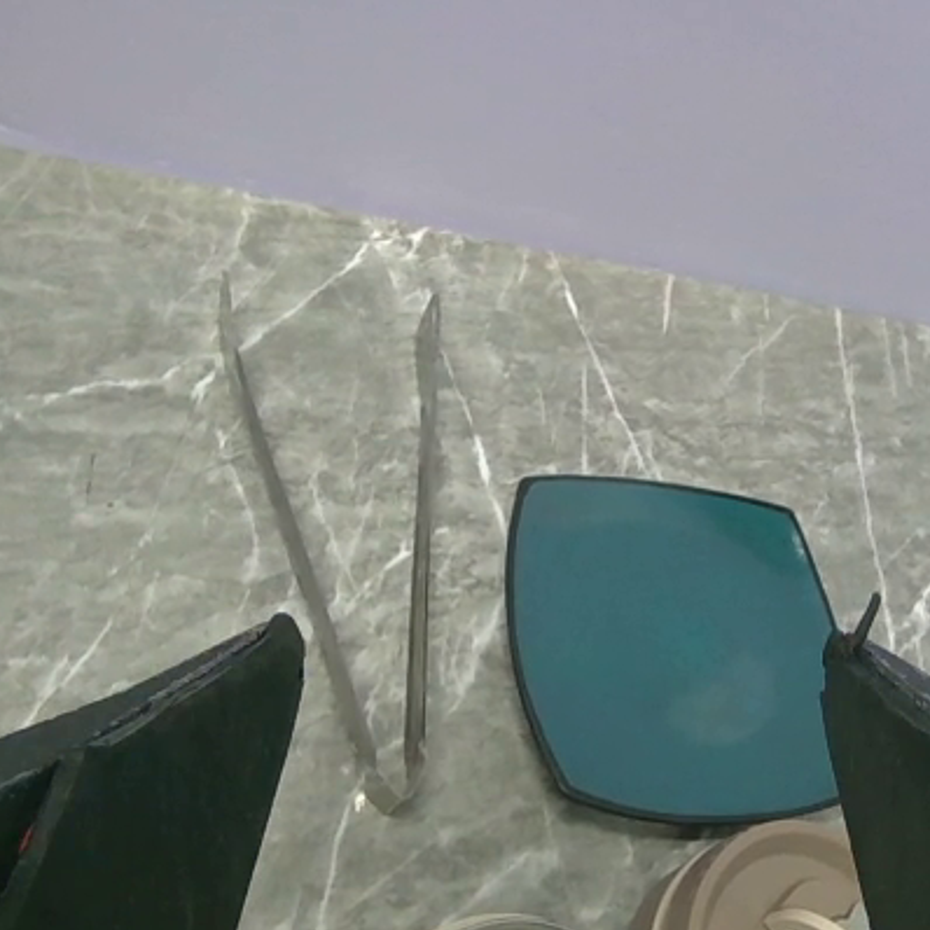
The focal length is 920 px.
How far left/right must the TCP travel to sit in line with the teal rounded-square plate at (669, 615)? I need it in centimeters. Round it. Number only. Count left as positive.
-4
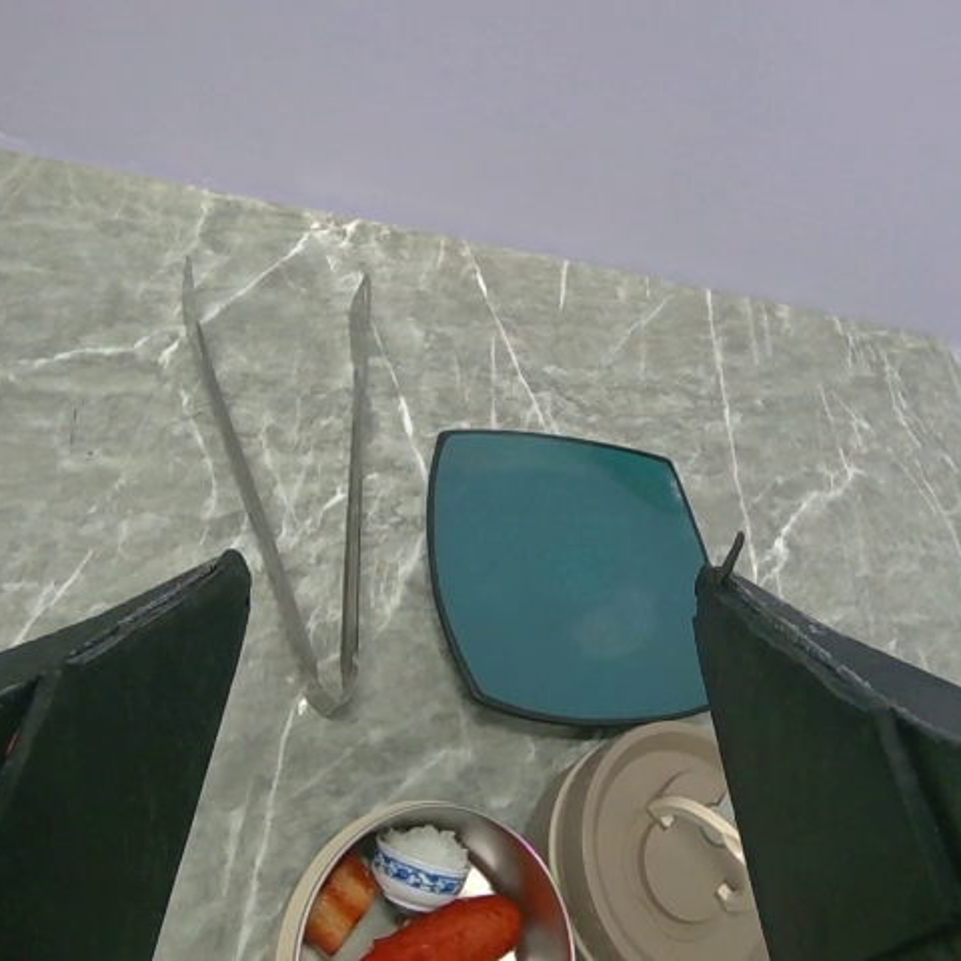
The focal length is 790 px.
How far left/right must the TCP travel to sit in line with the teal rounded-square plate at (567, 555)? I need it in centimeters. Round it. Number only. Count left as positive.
-4
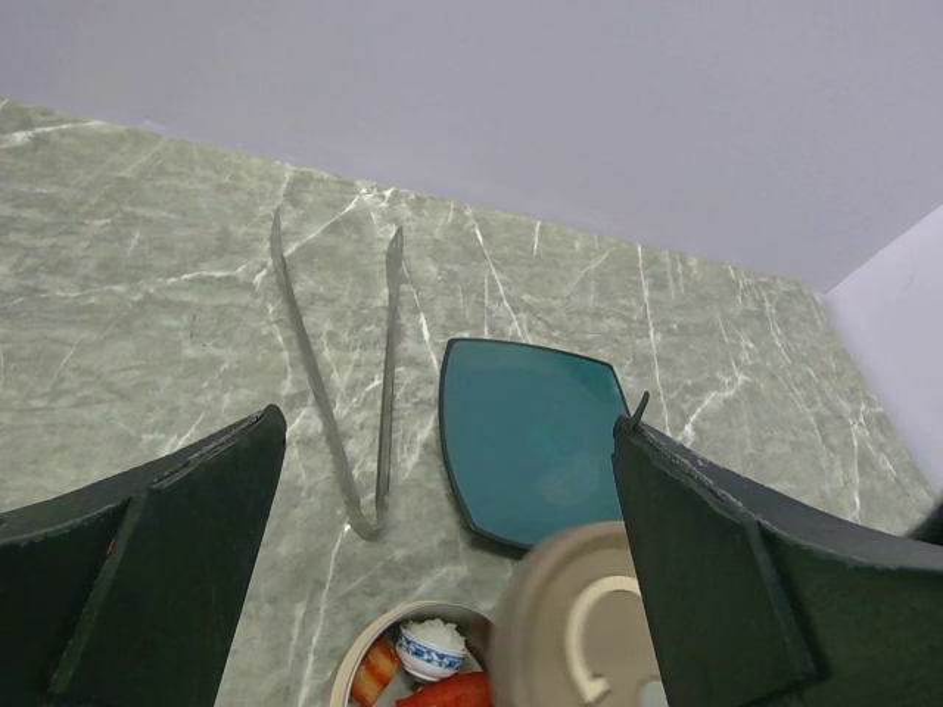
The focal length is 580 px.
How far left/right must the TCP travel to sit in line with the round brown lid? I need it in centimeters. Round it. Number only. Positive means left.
-5
